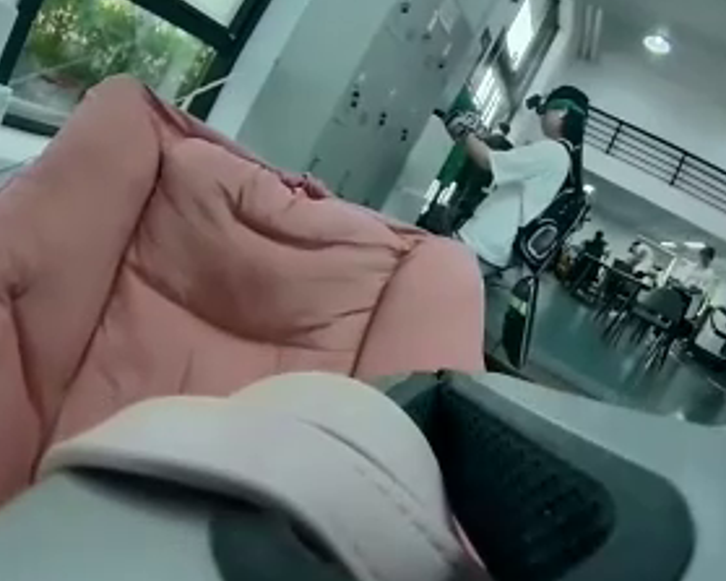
> What's the depth to the point at (x=644, y=306) (metres)? Number only.
3.63
> Work out how far the point at (x=521, y=58) is from the camera's viewpoint. Report lengths in metres. Number only.
3.43
> When you look at this picture and think about how far things are from the camera, which would you say is nearer, the point at (x=459, y=324) or the point at (x=703, y=264)?
point at (x=459, y=324)
> ok so the point at (x=430, y=267) and the point at (x=709, y=355), which one is further away from the camera in this shot
point at (x=709, y=355)
